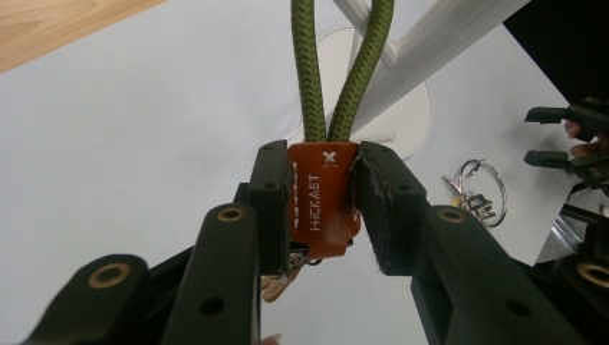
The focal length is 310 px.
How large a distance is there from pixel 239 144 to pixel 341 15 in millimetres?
211

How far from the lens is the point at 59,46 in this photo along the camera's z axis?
0.262 metres

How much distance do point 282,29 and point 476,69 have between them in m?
0.290

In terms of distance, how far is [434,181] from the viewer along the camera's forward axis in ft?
1.207

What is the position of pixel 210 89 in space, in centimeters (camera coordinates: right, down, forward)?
(-9.0, -7.9, 29.7)

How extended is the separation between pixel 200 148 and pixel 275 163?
0.680 feet

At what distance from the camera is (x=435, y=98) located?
1.314ft

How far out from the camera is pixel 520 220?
1.329ft

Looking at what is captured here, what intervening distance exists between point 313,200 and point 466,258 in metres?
0.049

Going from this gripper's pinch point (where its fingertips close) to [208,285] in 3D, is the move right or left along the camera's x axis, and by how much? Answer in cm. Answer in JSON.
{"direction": "left", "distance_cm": 2.2}

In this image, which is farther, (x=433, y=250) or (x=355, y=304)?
(x=355, y=304)

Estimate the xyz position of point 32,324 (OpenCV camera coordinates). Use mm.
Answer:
(-187, 104, 213)

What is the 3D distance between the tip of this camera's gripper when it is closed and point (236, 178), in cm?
19.1

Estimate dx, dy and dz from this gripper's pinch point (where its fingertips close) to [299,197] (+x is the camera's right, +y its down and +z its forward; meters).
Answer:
(-0.006, 0.013, -0.007)

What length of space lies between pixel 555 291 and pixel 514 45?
566 millimetres

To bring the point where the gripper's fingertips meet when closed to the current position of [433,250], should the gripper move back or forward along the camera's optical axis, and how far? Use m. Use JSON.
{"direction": "back", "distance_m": 0.038}

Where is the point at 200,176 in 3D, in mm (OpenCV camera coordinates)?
(-92, 3, 275)

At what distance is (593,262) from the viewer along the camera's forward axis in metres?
0.065

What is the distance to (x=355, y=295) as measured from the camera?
0.300 meters

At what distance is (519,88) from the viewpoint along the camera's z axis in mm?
472

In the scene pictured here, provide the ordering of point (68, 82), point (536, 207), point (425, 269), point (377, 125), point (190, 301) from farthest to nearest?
point (536, 207)
point (377, 125)
point (68, 82)
point (425, 269)
point (190, 301)

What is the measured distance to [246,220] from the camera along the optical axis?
0.242 ft

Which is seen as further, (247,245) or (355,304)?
(355,304)

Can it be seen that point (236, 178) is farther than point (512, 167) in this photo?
No

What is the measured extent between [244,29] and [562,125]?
50.3 centimetres

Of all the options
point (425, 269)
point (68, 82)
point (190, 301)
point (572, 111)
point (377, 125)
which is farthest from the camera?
point (572, 111)

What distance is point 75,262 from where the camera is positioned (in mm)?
229
